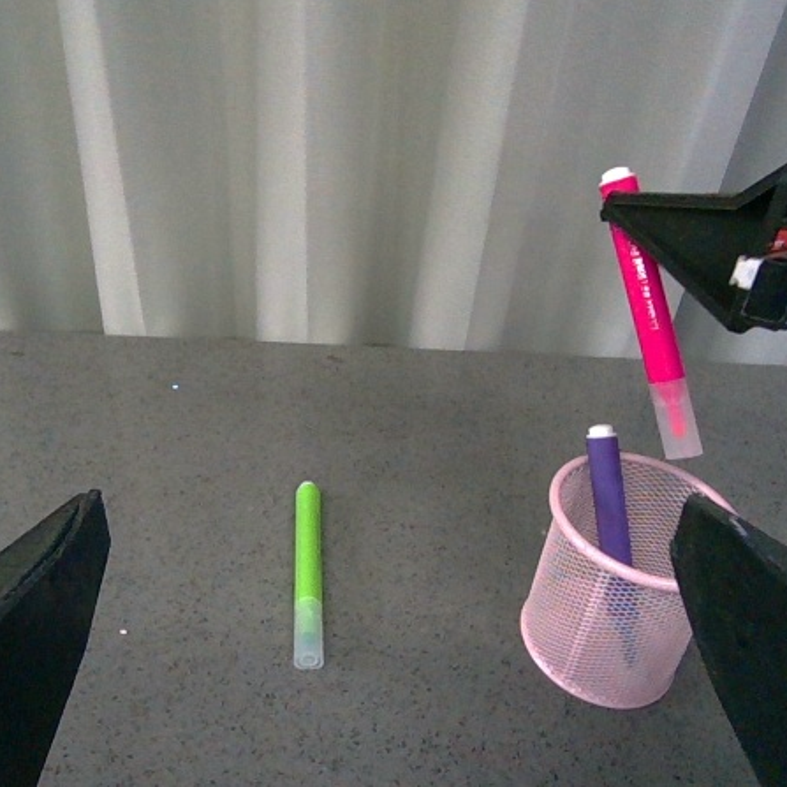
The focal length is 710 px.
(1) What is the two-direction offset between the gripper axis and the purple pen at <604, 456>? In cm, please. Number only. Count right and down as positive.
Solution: (+13.3, +14.1)
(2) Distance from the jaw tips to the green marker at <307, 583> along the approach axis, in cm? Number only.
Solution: 21.3
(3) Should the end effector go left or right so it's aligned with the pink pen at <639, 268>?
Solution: right
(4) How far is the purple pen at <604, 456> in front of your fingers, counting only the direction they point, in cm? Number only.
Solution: 20.5
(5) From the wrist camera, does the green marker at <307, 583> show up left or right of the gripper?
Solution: left
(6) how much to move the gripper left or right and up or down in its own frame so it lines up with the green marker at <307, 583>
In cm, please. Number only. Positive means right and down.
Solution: (-1.6, +23.7)
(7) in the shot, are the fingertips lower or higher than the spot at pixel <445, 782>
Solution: higher
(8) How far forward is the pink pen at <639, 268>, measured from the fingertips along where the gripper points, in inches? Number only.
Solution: 7.9
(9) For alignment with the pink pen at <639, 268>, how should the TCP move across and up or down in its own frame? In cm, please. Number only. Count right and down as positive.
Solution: (+12.6, +3.9)
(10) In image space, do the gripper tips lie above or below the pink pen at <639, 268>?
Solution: below
